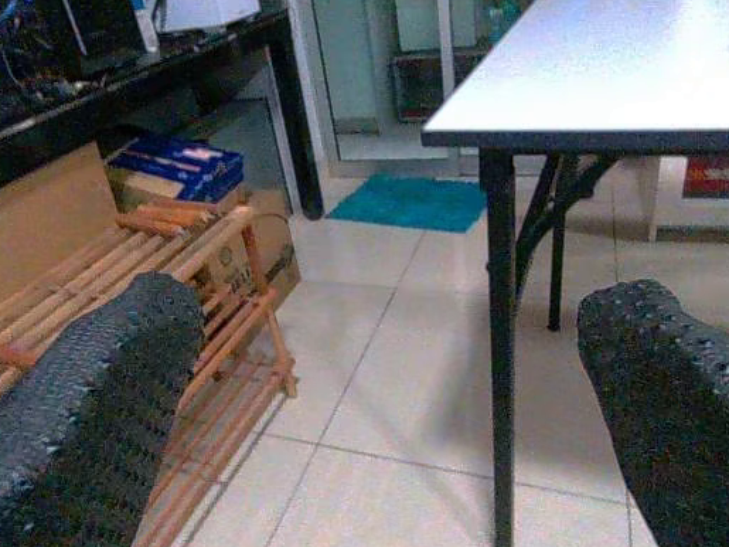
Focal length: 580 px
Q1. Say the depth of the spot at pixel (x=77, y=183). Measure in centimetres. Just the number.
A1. 107.7

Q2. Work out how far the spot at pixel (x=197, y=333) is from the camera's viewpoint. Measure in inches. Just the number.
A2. 3.9

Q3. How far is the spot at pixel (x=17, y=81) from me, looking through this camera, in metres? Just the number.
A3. 1.039

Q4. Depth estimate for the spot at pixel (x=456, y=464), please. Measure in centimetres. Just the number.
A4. 105.4

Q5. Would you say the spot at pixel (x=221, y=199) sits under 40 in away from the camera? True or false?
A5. False.

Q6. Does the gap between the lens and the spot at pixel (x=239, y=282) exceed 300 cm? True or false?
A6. False.

